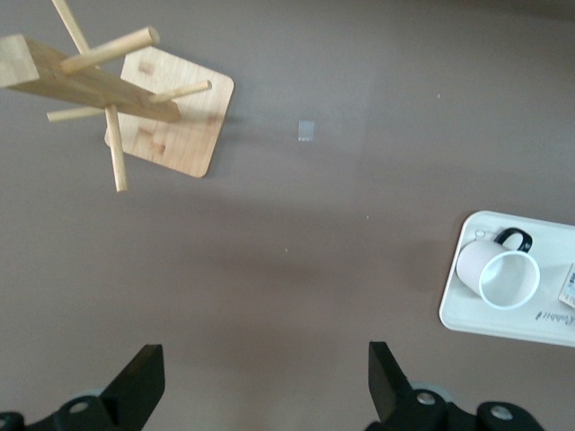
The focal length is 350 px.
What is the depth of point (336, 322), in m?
0.618
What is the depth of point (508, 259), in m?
0.593
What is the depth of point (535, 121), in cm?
56.2
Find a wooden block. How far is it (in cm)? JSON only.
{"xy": [181, 145], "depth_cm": 53.9}
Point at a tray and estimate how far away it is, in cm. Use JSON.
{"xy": [544, 321], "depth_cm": 63.8}
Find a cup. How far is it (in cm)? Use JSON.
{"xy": [501, 274], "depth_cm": 61.2}
